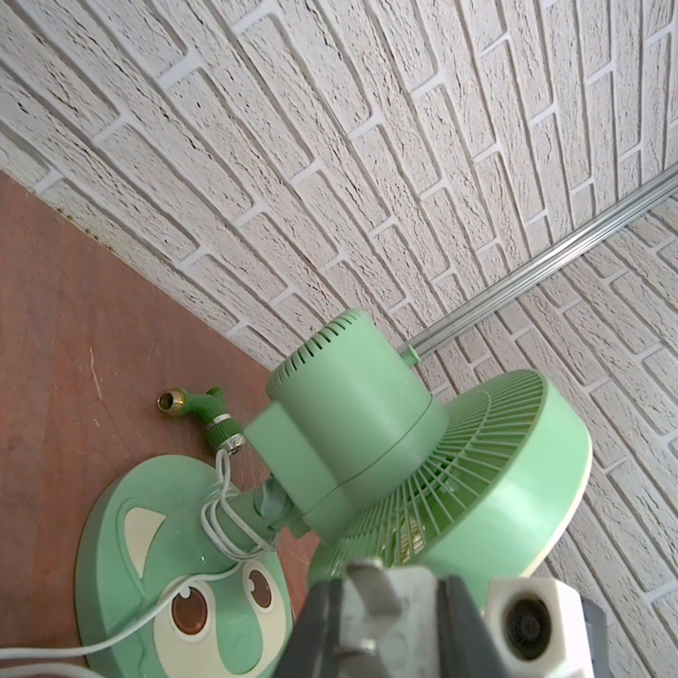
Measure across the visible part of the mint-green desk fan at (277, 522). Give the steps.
True span ≈ 31.8 cm
Endpoints: (79, 626), (548, 382)
Span in the image = sqrt((548 - 79)^2 + (626 - 382)^2) = 529 px
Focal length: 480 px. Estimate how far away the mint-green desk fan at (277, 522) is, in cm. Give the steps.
Distance = focal length * true span / span in the image = 480 * 31.8 / 529 = 28.9 cm
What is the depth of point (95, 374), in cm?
41.2
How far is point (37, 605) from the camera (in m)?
0.274
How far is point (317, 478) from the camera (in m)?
0.322
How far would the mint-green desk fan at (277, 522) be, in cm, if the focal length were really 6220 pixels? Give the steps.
Distance = focal length * true span / span in the image = 6220 * 31.8 / 529 = 373.9 cm
